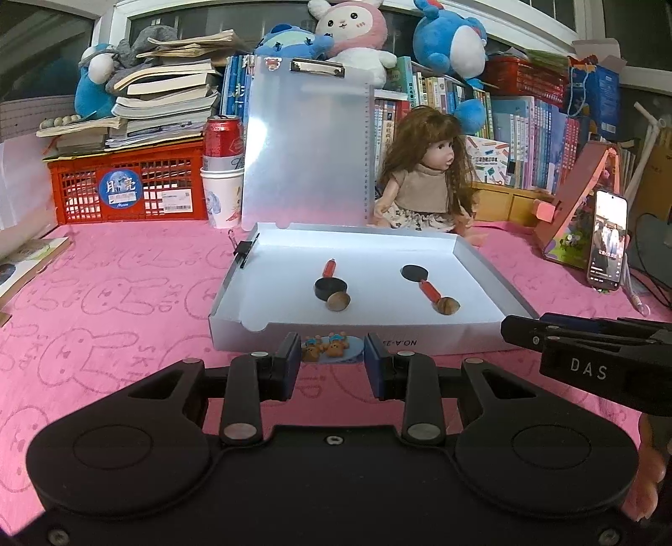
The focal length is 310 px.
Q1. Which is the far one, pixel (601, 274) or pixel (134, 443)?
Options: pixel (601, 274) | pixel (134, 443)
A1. pixel (601, 274)

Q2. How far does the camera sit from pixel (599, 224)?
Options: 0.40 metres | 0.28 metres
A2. 0.40 metres

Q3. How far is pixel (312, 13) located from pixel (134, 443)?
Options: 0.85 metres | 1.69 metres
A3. 0.85 metres

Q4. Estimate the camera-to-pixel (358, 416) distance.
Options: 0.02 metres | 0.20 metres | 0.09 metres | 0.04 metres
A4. 0.20 metres

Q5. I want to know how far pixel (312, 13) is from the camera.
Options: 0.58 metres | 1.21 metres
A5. 0.58 metres

